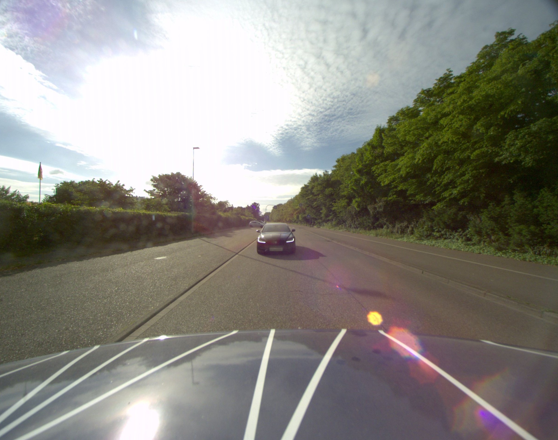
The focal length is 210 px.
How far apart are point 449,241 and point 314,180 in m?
42.2

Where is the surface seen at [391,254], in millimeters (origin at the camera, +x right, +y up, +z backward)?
(5354, -1681, -10203)

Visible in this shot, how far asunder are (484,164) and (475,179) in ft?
4.82

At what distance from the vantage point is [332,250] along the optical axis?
11.6 meters

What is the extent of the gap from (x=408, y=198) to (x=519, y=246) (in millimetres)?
11559

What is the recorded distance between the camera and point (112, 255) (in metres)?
9.02

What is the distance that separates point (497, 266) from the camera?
7299 millimetres

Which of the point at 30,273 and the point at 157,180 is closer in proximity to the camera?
the point at 30,273

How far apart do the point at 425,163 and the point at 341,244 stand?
7.57 metres

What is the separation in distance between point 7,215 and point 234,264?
25.4 feet

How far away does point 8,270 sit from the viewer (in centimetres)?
572

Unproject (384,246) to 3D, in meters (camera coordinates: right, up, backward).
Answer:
(6.45, -1.63, -13.16)

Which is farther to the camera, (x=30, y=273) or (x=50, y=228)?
(x=50, y=228)

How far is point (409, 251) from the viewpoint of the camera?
1105 cm

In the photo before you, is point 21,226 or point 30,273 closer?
point 30,273

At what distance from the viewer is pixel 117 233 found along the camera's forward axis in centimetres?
1148

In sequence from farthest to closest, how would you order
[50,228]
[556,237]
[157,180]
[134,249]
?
[157,180]
[134,249]
[50,228]
[556,237]

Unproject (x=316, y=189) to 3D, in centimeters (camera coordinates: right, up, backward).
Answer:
(751, 620, -4369)

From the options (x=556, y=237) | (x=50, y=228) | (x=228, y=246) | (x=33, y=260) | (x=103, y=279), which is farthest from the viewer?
(x=228, y=246)

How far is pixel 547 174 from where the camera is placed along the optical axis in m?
8.45

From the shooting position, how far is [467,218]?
1237 cm

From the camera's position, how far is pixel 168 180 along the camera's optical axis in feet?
112

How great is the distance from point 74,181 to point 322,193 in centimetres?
4659
